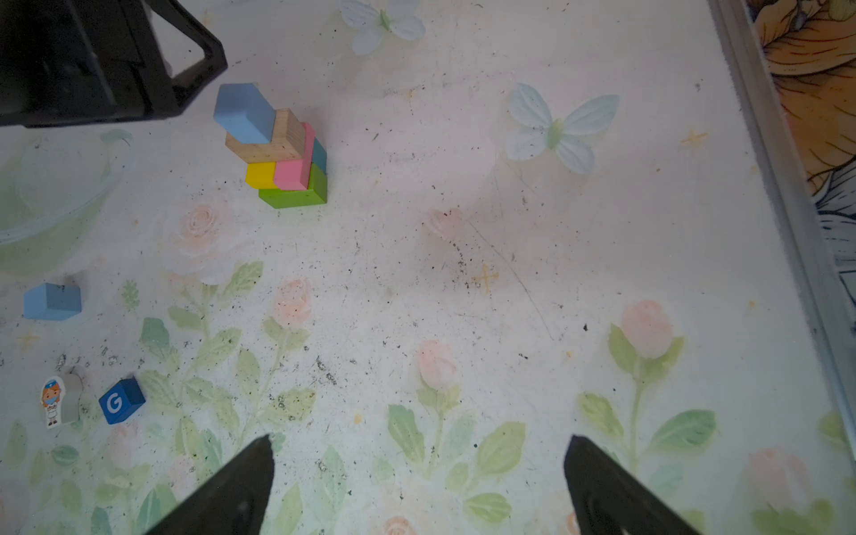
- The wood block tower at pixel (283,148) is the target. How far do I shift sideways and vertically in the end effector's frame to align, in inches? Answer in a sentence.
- The alignment correction needed for the wood block tower at pixel (283,148) in the gripper's own frame is 4.7in to the left and 2.6in up.
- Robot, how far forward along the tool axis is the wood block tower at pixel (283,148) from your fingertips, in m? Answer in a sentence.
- In the gripper's forward direction, the gap from the tips to the wood block tower at pixel (283,148) measures 0.230m.
